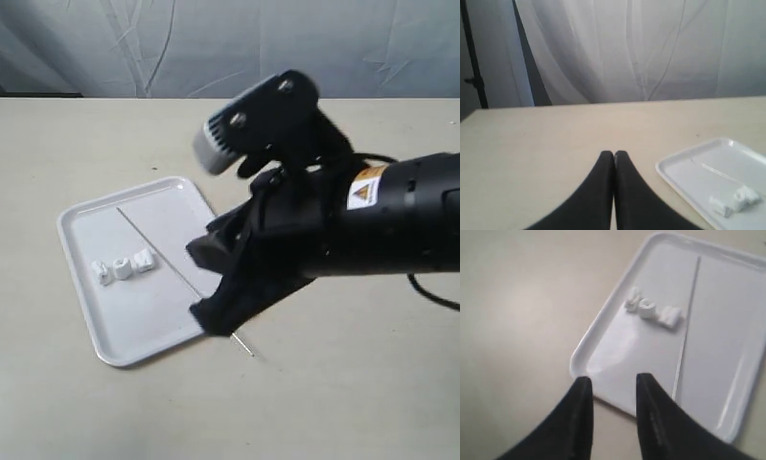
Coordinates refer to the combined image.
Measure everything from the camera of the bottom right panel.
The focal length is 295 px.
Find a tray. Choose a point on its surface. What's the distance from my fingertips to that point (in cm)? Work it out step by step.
Where the fingertips would meet: at (615, 401), depth ~ 12.0 cm
Tray: at (759, 314), depth ~ 36.6 cm
Forward = object depth - fingertip depth = 36.6 - 12.0 = 24.6 cm
Right of the fingertips ~ 18.0 cm
Down from the fingertips ~ -3.8 cm
Total distance = sqrt(forward**2 + right**2 + down**2) = sqrt(24.6**2 + 18.0**2 + (-3.8)**2) = 30.7 cm
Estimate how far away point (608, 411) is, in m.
0.328
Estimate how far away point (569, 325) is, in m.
0.392
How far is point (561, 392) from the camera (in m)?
0.345
